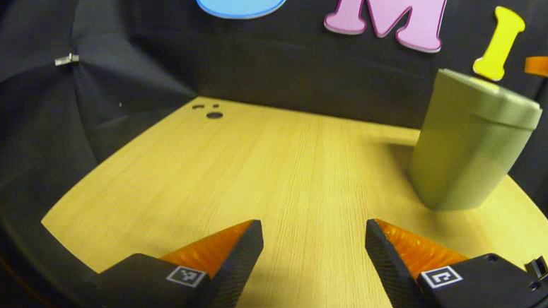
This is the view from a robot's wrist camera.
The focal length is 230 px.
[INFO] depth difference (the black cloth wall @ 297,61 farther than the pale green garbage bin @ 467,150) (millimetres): 330
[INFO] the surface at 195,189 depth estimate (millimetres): 432
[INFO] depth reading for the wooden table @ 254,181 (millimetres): 469
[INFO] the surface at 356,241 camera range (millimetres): 342
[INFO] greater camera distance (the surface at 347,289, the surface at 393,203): surface at 393,203
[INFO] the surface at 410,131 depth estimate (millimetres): 702
